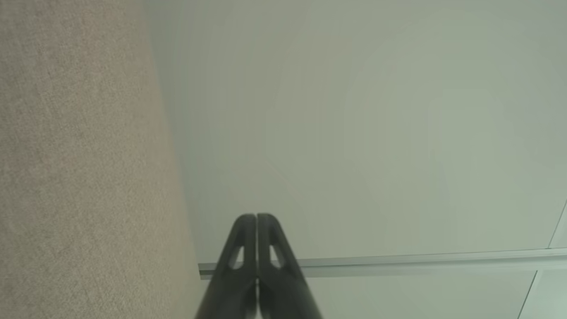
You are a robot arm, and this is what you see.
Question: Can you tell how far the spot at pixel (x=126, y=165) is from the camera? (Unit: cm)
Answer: 29.4

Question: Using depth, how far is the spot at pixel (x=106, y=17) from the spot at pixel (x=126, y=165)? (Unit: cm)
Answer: 12.5

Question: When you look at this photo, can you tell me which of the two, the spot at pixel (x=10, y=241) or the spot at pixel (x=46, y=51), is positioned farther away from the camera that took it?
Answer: spot at pixel (x=46, y=51)

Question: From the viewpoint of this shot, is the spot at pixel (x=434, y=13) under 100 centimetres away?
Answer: yes

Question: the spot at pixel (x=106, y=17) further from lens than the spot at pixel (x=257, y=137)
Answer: no

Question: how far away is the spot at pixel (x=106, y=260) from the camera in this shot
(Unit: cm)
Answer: 24.5

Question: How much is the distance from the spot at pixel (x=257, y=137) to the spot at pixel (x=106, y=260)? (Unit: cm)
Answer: 46.9

